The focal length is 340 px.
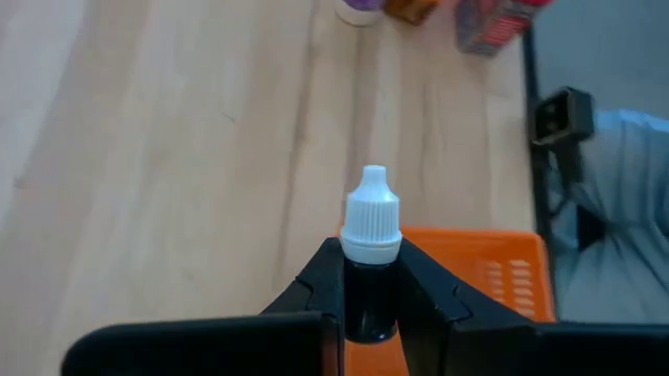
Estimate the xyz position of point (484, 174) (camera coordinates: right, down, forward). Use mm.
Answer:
(139, -16, 319)

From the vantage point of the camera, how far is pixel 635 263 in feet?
2.025

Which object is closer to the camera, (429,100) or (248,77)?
(248,77)

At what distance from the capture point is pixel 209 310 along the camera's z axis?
242mm

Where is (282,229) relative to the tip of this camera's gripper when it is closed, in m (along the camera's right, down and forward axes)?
(-0.053, 0.011, 0.158)

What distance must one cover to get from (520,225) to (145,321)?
31.9 cm

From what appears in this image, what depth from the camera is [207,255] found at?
9.89 inches

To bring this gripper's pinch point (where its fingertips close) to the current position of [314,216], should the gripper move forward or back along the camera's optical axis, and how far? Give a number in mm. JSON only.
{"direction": "forward", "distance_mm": 166}

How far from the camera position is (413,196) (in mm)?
298

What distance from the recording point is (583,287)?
24.33 inches

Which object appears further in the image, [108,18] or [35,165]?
[108,18]

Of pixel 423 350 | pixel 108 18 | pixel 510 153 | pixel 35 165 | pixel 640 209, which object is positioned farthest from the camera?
pixel 640 209

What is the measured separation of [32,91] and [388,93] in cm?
28.8

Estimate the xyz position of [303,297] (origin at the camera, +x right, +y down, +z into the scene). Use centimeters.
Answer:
(-0.7, 2.1, 6.8)

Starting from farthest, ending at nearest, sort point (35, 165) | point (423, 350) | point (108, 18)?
point (108, 18), point (35, 165), point (423, 350)

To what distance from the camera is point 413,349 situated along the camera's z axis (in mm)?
77

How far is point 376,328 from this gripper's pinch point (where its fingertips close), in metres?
0.027

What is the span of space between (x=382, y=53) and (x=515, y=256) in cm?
21.9

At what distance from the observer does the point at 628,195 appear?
2.164 feet

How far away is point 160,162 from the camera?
0.261 m

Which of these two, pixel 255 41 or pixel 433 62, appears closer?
pixel 255 41

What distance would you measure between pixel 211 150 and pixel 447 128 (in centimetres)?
21.5

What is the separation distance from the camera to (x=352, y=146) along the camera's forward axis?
0.298 m

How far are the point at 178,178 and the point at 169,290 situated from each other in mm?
84

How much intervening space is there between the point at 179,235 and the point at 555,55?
5.561ft

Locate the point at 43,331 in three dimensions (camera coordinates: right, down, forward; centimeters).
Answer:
(-19.2, 9.2, 21.9)

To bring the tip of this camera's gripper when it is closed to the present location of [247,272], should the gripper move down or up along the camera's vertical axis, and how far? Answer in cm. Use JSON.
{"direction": "down", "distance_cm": 4.2}
